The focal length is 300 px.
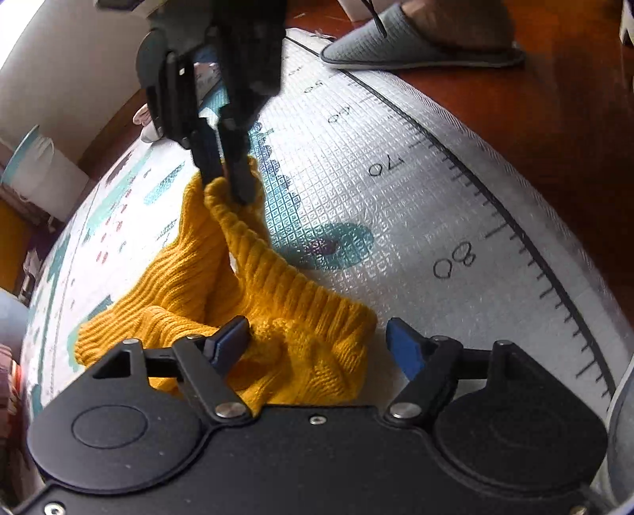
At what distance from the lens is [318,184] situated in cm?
22.0

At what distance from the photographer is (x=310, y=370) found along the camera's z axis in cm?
12.0

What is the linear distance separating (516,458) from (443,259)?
116 mm

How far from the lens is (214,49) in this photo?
0.116 metres

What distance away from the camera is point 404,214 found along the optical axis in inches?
6.71

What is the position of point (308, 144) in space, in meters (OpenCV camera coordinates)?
(-0.010, -0.103, 0.259)

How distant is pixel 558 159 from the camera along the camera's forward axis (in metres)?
0.138

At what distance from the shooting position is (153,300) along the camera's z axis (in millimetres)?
171

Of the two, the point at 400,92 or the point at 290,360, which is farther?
the point at 400,92

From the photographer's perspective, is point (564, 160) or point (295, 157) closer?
point (564, 160)

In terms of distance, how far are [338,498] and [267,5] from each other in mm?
180

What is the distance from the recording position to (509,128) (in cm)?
16.7

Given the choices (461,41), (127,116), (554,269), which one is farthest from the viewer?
(127,116)

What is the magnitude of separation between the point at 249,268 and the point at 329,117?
0.628 ft

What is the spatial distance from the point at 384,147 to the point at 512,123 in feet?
0.340

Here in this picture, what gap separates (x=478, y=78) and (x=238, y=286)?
26.9 centimetres

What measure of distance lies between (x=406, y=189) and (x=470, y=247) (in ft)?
0.196

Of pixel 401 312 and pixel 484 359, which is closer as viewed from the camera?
pixel 484 359

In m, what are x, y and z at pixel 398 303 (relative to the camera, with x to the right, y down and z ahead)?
(0.039, 0.024, 0.143)

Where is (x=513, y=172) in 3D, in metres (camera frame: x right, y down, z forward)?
(0.118, -0.051, 0.147)

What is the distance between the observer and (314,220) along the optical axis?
0.663 feet

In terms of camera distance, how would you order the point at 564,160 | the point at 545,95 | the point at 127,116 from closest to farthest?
1. the point at 564,160
2. the point at 545,95
3. the point at 127,116

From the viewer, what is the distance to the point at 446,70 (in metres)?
0.230
